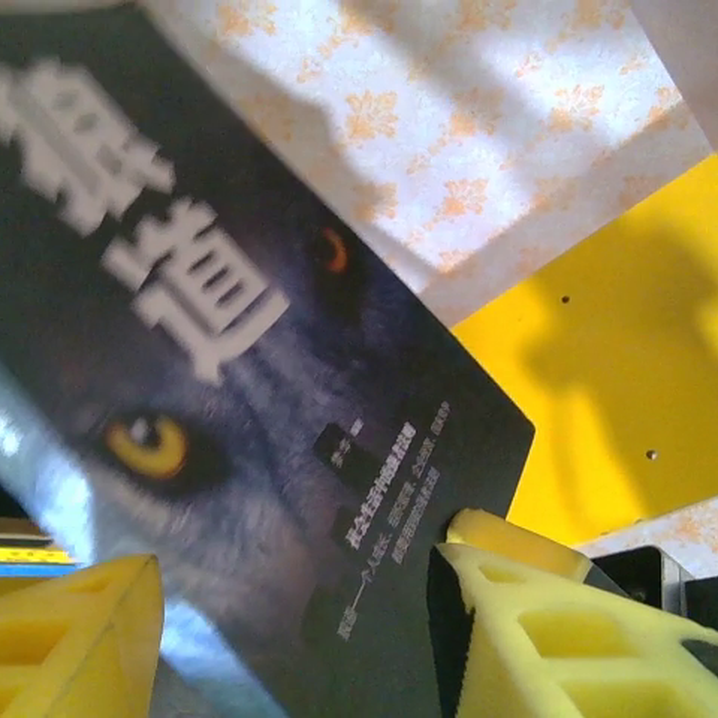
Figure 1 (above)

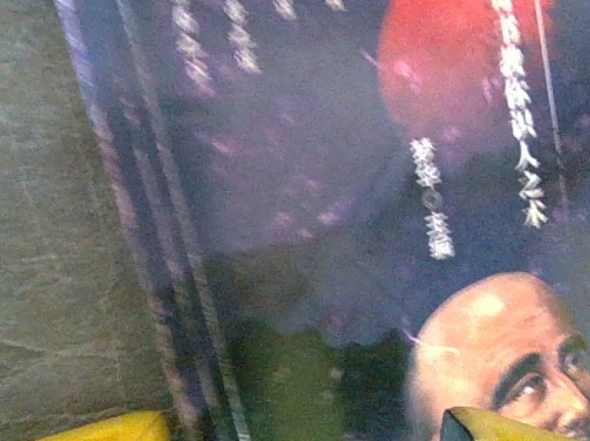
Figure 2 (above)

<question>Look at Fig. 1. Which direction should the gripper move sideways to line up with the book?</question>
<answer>Left.</answer>
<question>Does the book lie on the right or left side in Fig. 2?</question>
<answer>Right.</answer>
